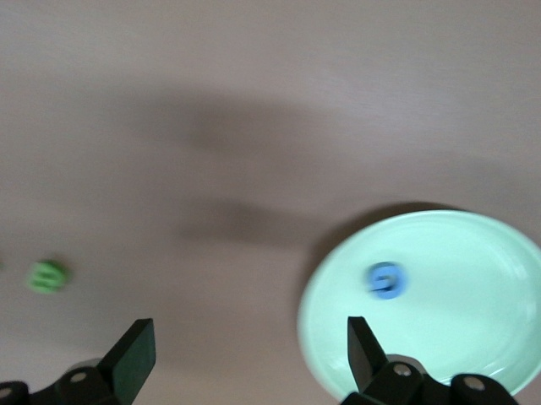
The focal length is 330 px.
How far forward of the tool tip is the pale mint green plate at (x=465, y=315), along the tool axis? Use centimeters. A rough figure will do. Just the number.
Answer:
10
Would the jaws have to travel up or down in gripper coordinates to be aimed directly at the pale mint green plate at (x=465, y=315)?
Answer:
down
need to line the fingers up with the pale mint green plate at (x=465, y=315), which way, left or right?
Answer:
right
